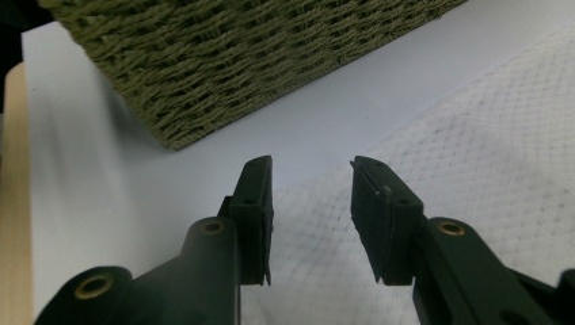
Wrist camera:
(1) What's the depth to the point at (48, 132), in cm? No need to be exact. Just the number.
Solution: 24
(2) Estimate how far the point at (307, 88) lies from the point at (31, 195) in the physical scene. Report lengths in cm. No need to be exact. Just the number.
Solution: 21
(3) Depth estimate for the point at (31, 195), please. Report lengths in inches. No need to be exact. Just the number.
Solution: 8
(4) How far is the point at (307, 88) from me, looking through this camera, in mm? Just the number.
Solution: 219
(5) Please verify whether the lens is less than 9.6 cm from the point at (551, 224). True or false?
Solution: false
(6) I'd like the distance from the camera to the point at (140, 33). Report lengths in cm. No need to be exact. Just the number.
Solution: 15
